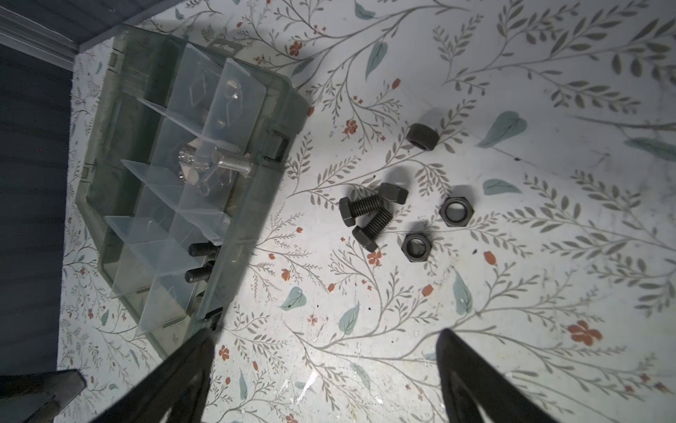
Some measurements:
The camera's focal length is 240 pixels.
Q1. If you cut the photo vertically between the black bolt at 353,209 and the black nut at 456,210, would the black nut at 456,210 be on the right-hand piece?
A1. Yes

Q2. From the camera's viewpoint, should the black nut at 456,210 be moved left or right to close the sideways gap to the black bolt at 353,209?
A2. Left

